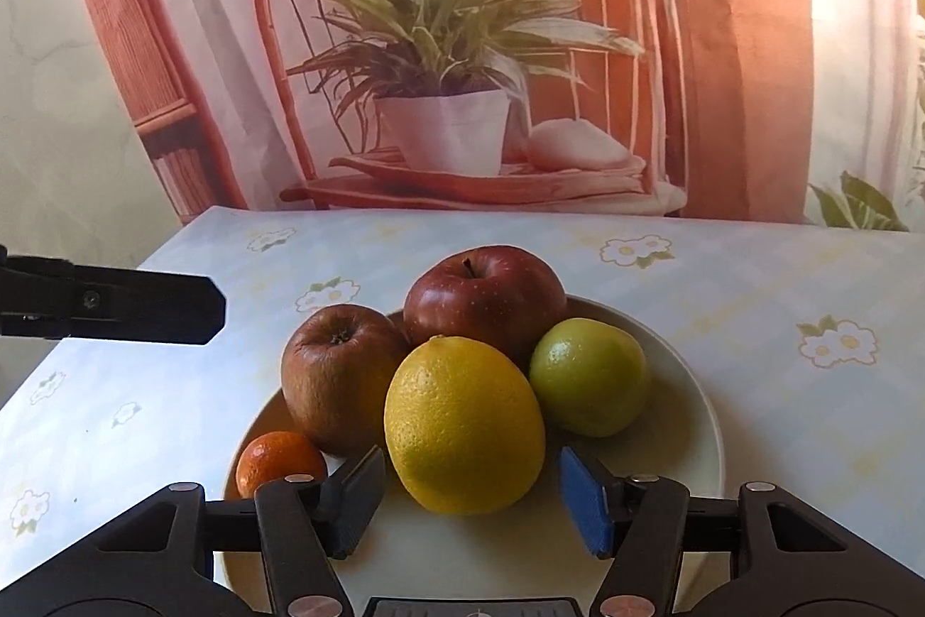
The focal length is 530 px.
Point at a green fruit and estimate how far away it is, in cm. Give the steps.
Location: (590, 375)
Endpoints: (530, 363), (649, 393)
Size in pixels = sqrt((649 - 530)^2 + (393 - 363)^2) = 123 px
True size ≈ 4.6 cm
Depth = focal length * true size / size in pixels = 530 * 4.6 / 123 = 19.8 cm
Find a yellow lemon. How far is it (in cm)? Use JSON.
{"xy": [466, 423], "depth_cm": 16.1}
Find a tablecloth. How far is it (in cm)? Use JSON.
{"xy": [851, 423], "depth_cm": 18.1}
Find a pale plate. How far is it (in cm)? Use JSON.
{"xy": [700, 437], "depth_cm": 17.4}
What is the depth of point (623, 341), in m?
0.186
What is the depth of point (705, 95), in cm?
36.1
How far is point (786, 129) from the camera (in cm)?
35.2
